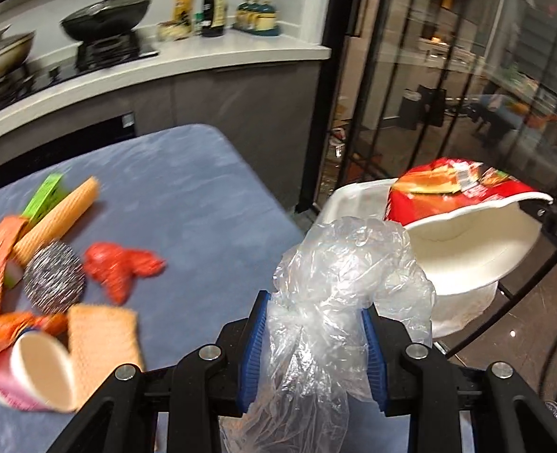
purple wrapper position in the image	not in this picture
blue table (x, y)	<198, 188>
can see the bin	yes
